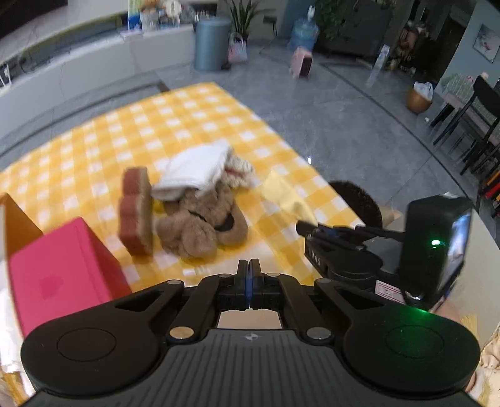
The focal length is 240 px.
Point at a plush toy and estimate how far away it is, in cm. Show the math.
Position in the image: (207, 221)
Edge pixels: (186, 190), (213, 255)
Size in the image = sqrt((213 - 186)^2 + (255 - 190)^2) = 70 px
Actual size ≈ 9.2 cm
Depth = focal length * actual size / size in the image = 240 * 9.2 / 70 = 31.5 cm
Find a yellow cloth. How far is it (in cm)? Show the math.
Position in the image: (277, 191)
Edge pixels: (264, 180), (317, 223)
Size in the image = sqrt((317 - 264)^2 + (223 - 180)^2) = 68 px
Actual size ≈ 8.5 cm
Depth = focal length * actual size / size in the image = 240 * 8.5 / 68 = 30.0 cm
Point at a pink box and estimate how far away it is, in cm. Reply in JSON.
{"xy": [66, 273], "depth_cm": 15.8}
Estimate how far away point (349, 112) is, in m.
1.437
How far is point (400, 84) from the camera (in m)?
2.391
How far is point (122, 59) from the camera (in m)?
1.132
